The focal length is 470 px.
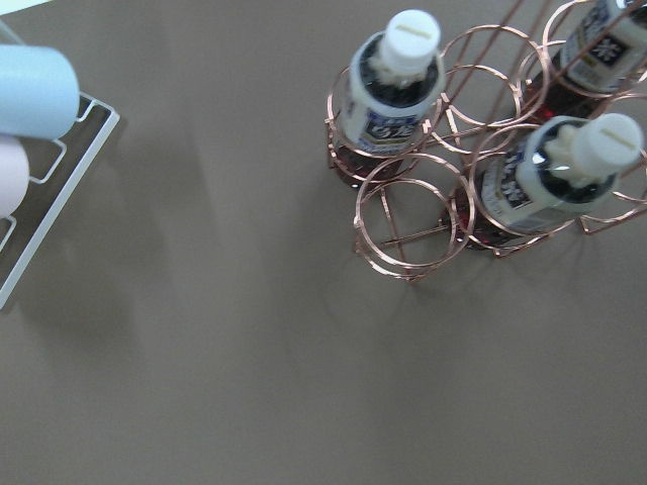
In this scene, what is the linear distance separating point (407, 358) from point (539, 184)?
217 mm

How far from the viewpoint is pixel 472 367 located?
1.423 ft

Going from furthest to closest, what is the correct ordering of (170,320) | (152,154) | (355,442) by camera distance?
(152,154) → (170,320) → (355,442)

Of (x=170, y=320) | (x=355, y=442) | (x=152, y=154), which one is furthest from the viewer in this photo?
(x=152, y=154)

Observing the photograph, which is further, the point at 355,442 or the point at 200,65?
the point at 200,65

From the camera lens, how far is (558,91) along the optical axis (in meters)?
0.396

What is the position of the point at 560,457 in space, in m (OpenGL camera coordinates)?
(0.210, -0.188, -0.415)

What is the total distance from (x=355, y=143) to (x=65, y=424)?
0.372 meters

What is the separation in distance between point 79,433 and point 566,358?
1.499 feet

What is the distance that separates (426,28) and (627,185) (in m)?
0.320

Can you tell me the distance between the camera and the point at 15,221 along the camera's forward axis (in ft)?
1.556

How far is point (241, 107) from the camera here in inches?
19.51

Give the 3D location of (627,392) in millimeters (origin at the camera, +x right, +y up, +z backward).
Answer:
(274, -133, -423)

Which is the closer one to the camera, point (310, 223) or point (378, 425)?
point (378, 425)

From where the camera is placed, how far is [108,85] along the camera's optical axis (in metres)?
0.508

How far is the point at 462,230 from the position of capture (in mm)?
409

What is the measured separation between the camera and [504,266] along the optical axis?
1.478 feet

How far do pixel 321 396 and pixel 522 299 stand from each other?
209 millimetres

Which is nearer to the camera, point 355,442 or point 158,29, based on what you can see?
point 355,442

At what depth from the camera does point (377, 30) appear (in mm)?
507

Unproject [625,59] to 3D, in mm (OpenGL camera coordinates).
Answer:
(210, 130, -326)

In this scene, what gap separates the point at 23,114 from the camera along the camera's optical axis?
37.9cm

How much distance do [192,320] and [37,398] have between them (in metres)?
0.163
